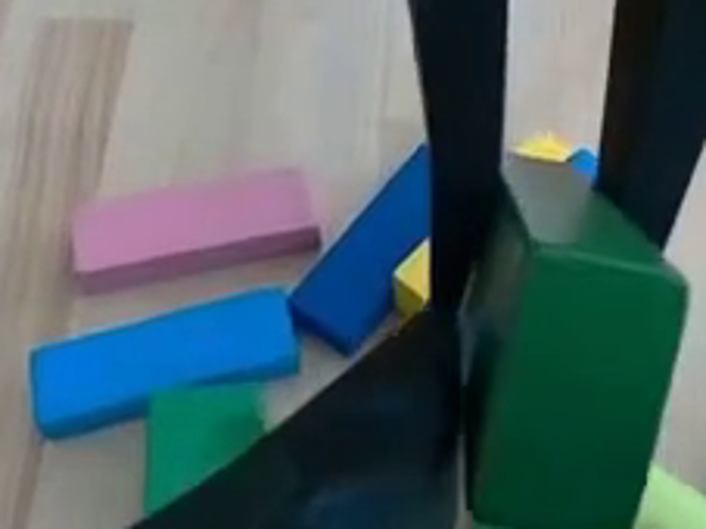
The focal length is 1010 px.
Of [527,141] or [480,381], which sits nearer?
[480,381]

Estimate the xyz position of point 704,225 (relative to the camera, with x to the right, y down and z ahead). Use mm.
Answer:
(121, -13, 333)

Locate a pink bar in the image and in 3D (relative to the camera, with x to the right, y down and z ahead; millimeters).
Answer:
(194, 222), at (-49, -14, 333)

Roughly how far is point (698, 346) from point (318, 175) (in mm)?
139

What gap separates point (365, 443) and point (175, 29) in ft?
1.079

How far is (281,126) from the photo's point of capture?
1.180ft

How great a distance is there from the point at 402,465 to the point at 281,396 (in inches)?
9.45

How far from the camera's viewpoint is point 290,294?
0.315 m

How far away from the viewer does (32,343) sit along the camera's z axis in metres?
0.326

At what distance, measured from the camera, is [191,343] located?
0.308 m

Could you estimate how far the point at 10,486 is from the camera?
306mm

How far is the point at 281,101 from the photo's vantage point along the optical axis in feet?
1.197

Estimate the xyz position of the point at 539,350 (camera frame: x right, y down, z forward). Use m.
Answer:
(0.016, 0.007, 0.087)

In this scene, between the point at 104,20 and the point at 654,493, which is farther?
the point at 104,20

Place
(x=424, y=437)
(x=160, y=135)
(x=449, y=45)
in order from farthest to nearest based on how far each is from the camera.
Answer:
1. (x=160, y=135)
2. (x=449, y=45)
3. (x=424, y=437)

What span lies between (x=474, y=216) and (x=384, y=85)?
0.822ft

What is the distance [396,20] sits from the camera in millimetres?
380

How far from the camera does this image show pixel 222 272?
335mm
